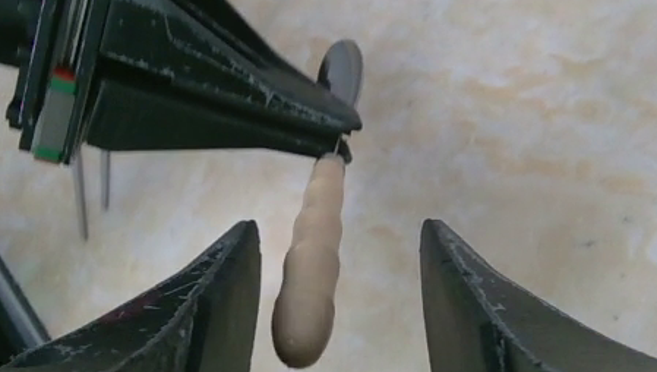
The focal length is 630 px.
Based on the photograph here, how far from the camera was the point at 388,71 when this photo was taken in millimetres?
362

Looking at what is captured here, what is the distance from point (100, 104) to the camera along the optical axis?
0.606ft

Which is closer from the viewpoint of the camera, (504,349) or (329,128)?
(504,349)

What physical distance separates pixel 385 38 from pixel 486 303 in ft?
0.972

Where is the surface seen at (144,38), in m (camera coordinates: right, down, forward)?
(-0.051, -0.041, 0.175)

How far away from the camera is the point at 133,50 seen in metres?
0.177

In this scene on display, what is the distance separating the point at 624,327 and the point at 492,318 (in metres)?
0.202

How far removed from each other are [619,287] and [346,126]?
0.151 metres

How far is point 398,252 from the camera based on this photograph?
0.319 meters

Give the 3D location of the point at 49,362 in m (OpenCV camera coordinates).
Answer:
(-0.031, 0.020, 0.074)

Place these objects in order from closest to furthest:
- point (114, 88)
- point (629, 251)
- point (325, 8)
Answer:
point (114, 88) < point (629, 251) < point (325, 8)

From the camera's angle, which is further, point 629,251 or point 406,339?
point 406,339

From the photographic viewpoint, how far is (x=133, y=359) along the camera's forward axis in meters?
0.074

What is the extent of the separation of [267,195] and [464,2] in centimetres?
15.9

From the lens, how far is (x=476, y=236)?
0.304 m

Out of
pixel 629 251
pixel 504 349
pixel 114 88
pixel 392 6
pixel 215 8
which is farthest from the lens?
pixel 392 6

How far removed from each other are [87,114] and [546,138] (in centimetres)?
21.2

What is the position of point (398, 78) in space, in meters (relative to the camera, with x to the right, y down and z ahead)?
(0.040, -0.062, 0.357)

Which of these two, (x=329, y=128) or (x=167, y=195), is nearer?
(x=329, y=128)

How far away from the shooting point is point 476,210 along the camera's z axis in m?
0.308

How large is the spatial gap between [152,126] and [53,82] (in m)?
0.030

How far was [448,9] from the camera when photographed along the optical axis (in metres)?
0.359

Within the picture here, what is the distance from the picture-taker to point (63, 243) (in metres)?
0.433
